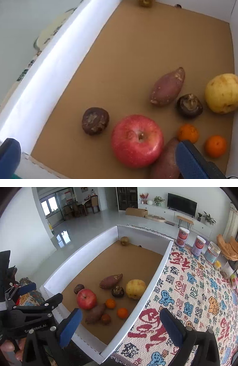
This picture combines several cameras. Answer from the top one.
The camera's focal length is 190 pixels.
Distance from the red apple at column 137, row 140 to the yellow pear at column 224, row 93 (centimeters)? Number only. 14.0
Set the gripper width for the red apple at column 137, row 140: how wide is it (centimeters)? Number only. 6.5
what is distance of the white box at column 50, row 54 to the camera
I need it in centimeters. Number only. 24.5
